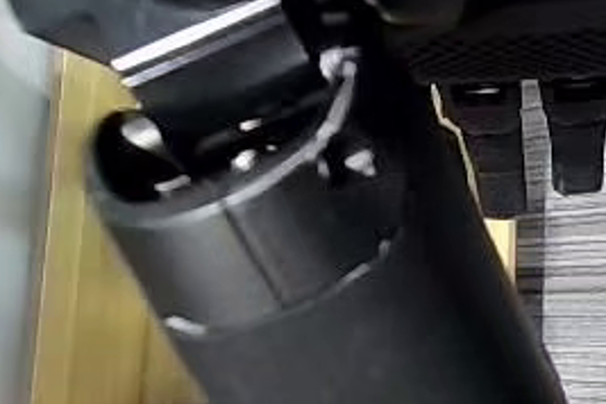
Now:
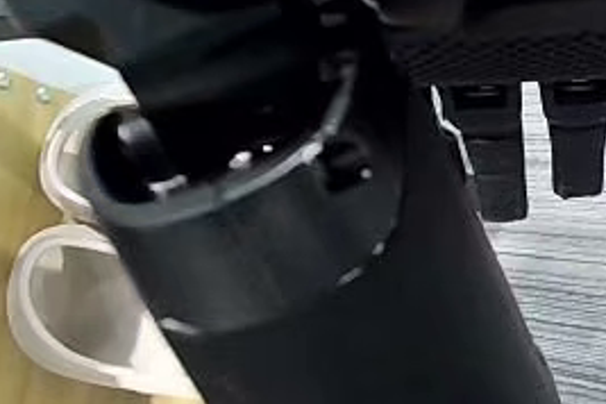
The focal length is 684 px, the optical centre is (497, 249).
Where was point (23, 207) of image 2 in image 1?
hidden
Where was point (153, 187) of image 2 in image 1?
on the gripper
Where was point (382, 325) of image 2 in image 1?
on the gripper
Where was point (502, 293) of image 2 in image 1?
on the gripper
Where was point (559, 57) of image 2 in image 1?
on the gripper
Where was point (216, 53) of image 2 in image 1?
on the gripper
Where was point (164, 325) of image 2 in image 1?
on the gripper
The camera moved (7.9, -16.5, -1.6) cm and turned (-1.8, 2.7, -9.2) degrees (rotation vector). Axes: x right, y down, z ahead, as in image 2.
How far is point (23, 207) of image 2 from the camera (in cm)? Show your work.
Match in image 1: hidden, so can't triangulate
Estimated depth ≈ 51.6 cm
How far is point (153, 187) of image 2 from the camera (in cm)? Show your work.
Match in image 1: it moves with the camera, so can't triangulate
Estimated depth ≈ 6.2 cm
